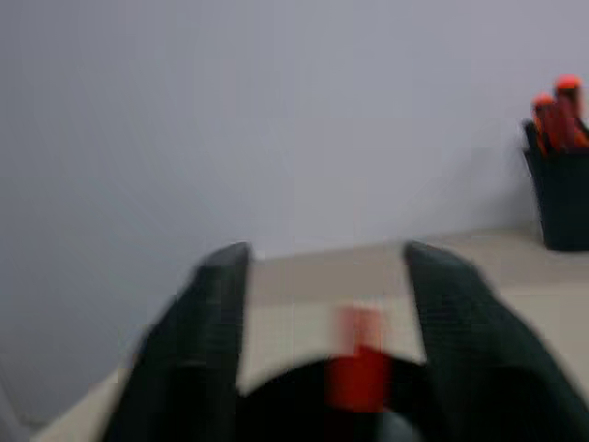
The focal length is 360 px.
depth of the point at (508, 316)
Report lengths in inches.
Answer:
2.7 in
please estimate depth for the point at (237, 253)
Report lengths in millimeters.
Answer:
90 mm
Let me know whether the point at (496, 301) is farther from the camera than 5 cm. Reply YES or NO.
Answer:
YES
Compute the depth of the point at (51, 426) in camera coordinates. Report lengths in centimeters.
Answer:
33.3 cm
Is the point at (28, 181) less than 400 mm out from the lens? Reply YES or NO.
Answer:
NO
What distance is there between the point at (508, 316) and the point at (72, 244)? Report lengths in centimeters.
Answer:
95.1 cm
